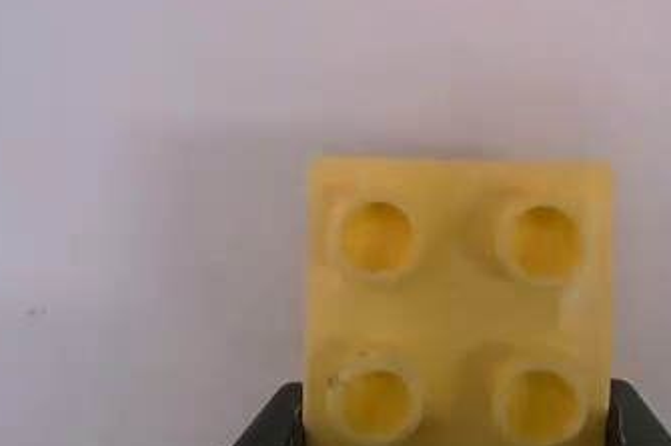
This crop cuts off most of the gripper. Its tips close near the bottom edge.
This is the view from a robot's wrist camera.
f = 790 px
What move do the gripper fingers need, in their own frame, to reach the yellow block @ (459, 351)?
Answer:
right by 0.2 cm, up by 1.8 cm and back by 0.6 cm
